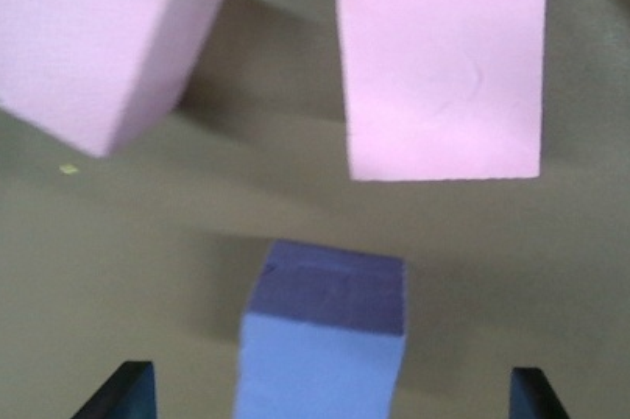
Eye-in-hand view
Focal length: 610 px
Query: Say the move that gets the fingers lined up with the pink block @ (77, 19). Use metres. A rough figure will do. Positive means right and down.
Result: (-0.08, -0.11)
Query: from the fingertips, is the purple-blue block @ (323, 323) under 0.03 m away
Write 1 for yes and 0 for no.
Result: 0
